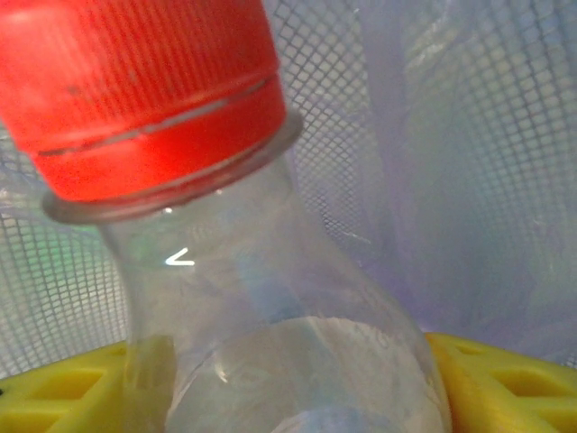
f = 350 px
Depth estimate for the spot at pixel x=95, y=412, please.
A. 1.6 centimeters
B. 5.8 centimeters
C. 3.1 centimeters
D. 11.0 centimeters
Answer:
B
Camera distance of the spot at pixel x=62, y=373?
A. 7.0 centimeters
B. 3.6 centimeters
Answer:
A
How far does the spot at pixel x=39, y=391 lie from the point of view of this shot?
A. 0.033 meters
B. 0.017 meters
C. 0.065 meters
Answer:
C
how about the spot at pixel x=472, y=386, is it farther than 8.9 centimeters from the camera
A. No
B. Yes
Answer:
A
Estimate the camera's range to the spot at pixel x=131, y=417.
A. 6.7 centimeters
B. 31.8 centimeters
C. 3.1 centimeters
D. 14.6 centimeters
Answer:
A
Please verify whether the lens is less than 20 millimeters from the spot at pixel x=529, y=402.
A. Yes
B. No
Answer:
B
